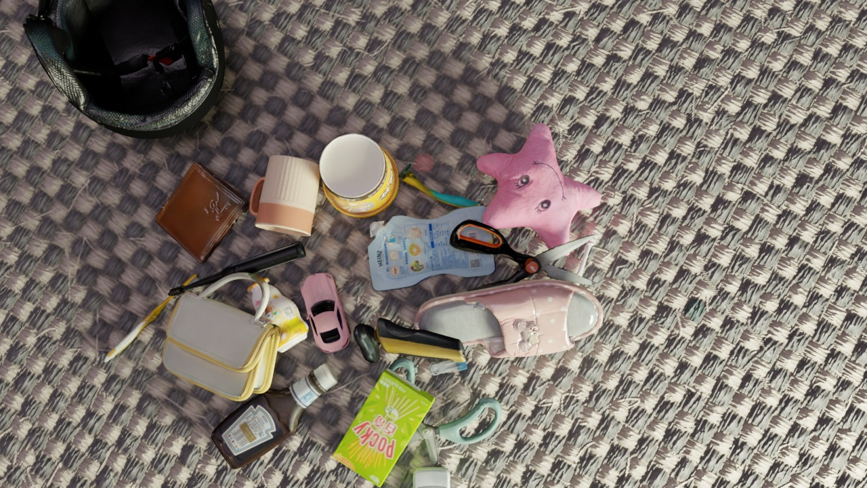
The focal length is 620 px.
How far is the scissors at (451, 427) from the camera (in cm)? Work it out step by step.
Opposite edges: (389, 368), (500, 421)
Real size across the view ~ 18.2 cm
Size in the image = sqrt((500 - 389)**2 + (421 - 368)**2) = 123 px
Distance from the camera = focal length * real size / size in the image = 620 * 18.2 / 123 = 91.7 cm
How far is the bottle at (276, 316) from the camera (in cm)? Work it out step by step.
Opposite edges: (255, 283), (291, 348)
Real size across the view ~ 11.0 cm
Size in the image = sqrt((291 - 255)**2 + (348 - 283)**2) = 74 px
Distance from the camera = focal length * real size / size in the image = 620 * 11.0 / 74 = 92.2 cm
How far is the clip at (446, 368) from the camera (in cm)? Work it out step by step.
Opposite edges: (429, 369), (467, 364)
Real size across the view ~ 5.7 cm
Size in the image = sqrt((467 - 429)**2 + (369 - 364)**2) = 38 px
Distance from the camera = focal length * real size / size in the image = 620 * 5.7 / 38 = 93.0 cm
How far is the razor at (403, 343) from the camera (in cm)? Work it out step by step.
Opposite edges: (355, 341), (460, 341)
Real size across the view ~ 15.1 cm
Size in the image = 460 - 355 = 105 px
Distance from the camera = focal length * real size / size in the image = 620 * 15.1 / 105 = 89.2 cm
